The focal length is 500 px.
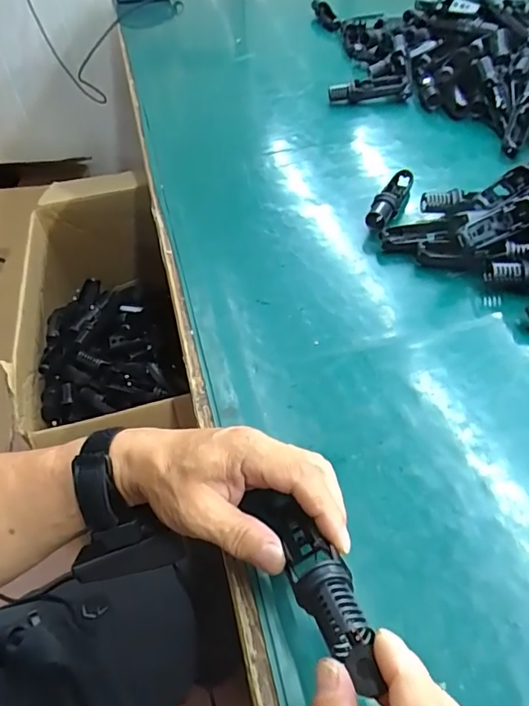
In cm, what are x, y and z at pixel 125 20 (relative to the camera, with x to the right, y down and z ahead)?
(-33.1, -79.3, 119.2)

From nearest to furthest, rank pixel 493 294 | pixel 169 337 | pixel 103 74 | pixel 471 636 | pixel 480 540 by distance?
1. pixel 471 636
2. pixel 480 540
3. pixel 493 294
4. pixel 169 337
5. pixel 103 74

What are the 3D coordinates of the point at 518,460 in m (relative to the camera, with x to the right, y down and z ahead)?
(0.193, 0.082, 0.380)

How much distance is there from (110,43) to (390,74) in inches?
26.52

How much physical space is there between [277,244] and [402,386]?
0.227 meters

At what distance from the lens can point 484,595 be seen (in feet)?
1.038

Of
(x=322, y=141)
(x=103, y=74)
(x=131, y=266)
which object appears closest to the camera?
(x=322, y=141)

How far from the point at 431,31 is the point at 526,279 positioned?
60.1 centimetres

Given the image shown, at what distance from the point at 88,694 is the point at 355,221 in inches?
21.16

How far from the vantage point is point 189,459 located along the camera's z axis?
30.8 centimetres

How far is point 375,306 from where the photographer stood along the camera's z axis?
1.622 feet

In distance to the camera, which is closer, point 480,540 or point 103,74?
point 480,540

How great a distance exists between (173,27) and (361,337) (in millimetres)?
1214

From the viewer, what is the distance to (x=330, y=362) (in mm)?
448

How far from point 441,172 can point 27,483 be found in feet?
2.057

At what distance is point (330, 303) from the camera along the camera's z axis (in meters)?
0.504

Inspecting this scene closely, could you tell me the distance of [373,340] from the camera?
46.5 centimetres

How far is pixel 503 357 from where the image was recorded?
447 millimetres

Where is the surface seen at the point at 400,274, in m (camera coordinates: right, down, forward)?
(0.147, -0.084, 0.538)

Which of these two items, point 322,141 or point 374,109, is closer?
point 322,141

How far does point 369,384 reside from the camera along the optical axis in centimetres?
43.2

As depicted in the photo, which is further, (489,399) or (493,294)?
(493,294)

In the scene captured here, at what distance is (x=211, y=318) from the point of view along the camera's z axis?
0.497m
